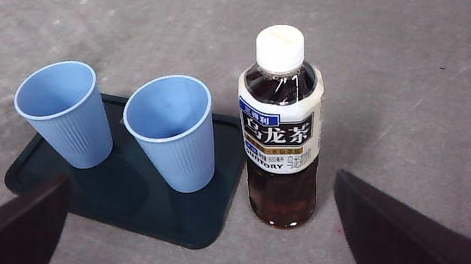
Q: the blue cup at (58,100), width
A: about 7.5cm
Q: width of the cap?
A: about 3.0cm
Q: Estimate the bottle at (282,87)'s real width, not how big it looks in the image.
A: about 5.6cm
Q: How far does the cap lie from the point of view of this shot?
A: about 24.8cm
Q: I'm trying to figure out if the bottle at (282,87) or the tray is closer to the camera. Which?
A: the bottle
